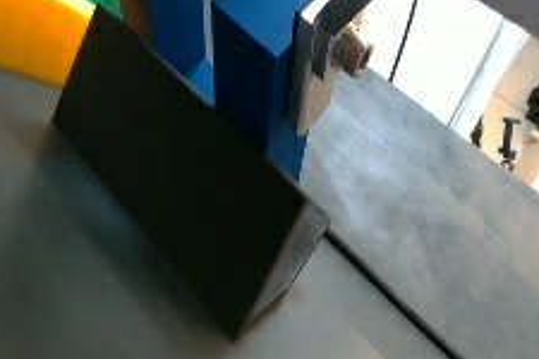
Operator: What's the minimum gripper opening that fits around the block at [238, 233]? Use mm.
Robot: about 51 millimetres
